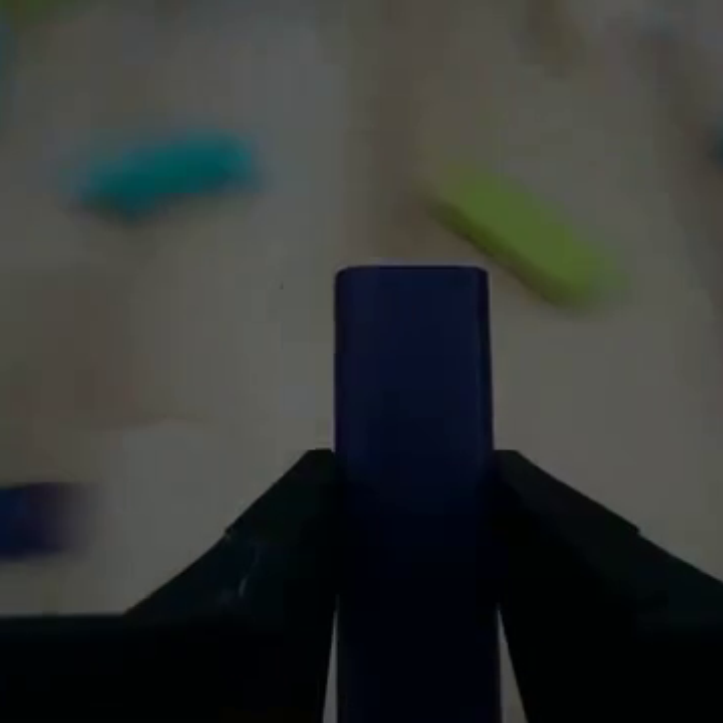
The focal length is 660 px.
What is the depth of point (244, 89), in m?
0.327
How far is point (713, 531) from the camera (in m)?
0.218
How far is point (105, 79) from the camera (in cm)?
34.1
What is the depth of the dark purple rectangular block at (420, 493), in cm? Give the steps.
Actual size ≈ 2.1 cm
Edge pixels: (343, 495), (491, 492)
Size in pixels = √((491 − 343)² + (495 − 492)²) = 148 px
Depth = focal length × actual size ÷ size in pixels = 660 × 2.1 ÷ 148 = 9.4 cm
